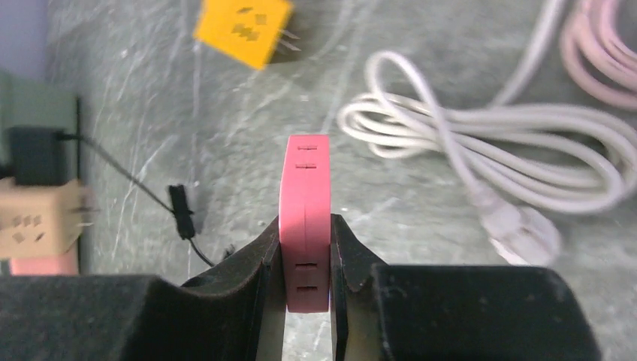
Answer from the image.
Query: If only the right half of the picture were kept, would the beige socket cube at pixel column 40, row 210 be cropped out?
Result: yes
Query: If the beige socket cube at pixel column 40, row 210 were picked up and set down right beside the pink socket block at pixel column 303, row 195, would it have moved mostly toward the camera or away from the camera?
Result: toward the camera
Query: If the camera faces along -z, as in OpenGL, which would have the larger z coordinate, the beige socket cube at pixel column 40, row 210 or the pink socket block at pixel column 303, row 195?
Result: the pink socket block
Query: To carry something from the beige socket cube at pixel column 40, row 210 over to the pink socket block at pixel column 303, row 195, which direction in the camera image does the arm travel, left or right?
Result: right
